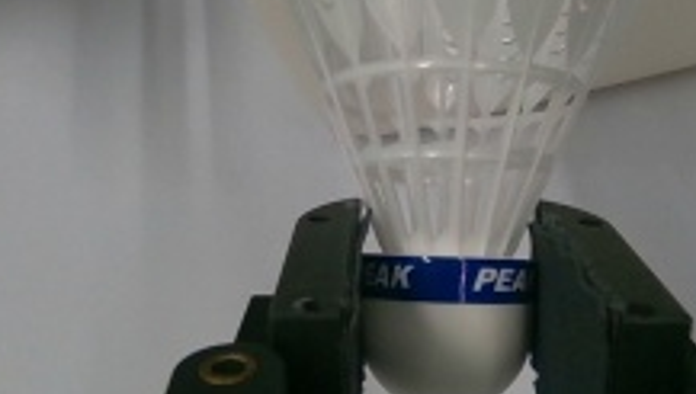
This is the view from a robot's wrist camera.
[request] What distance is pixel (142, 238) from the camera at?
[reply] 274 mm
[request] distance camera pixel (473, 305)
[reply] 82 mm
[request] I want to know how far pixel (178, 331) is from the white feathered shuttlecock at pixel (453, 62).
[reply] 202 mm
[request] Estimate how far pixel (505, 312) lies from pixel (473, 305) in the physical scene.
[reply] 5 mm
